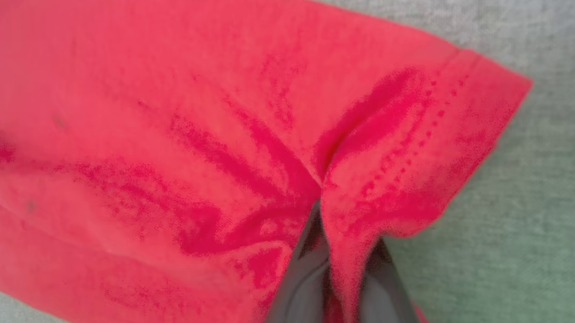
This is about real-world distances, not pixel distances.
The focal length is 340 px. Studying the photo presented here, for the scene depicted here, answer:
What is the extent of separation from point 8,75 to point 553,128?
22.1 cm

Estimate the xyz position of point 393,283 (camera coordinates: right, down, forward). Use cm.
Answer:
(2.3, 2.6, 6.8)

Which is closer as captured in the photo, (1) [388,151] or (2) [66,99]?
(1) [388,151]

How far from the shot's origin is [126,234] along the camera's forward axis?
129mm

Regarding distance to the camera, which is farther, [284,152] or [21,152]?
[21,152]

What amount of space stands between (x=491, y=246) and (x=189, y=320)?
11.1cm

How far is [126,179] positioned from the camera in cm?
14.0

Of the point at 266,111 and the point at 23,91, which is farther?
the point at 23,91

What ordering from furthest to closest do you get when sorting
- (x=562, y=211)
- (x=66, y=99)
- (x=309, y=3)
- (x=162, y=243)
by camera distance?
1. (x=66, y=99)
2. (x=162, y=243)
3. (x=309, y=3)
4. (x=562, y=211)

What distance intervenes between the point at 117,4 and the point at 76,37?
27 mm

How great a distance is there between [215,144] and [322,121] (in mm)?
43

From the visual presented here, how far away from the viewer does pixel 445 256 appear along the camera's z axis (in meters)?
0.085

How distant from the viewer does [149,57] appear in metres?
0.132

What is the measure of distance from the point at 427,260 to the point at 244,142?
6.8 cm

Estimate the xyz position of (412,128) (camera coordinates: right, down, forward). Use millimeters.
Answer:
(31, -9, 83)

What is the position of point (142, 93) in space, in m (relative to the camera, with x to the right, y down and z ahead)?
(-0.053, -0.025, 0.136)

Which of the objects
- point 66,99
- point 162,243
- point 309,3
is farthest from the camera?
point 66,99

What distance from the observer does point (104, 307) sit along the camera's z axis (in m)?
0.157

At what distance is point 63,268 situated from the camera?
168mm

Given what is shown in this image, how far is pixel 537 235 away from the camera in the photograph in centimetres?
7.5

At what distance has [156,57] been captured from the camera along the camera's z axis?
0.130 meters

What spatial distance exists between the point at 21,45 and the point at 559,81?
208mm

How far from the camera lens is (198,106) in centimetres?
12.5
